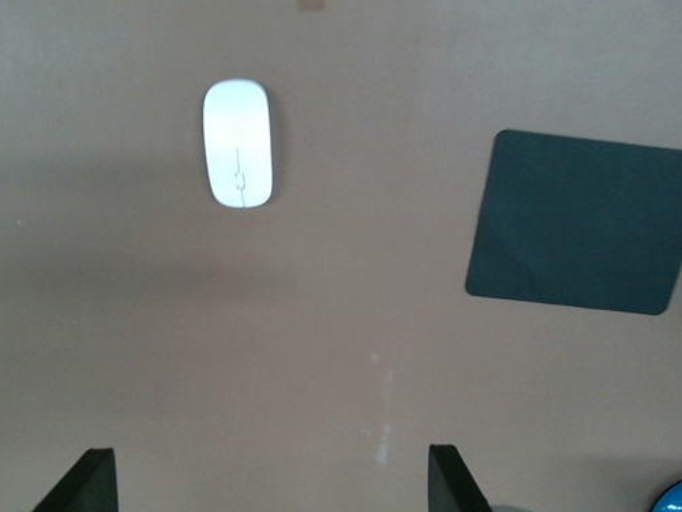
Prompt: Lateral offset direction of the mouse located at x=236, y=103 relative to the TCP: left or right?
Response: left

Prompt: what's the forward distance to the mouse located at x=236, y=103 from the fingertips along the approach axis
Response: 316 mm

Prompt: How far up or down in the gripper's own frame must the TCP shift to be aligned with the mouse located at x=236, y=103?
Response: up: 169 mm

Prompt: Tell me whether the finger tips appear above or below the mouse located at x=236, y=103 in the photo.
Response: below

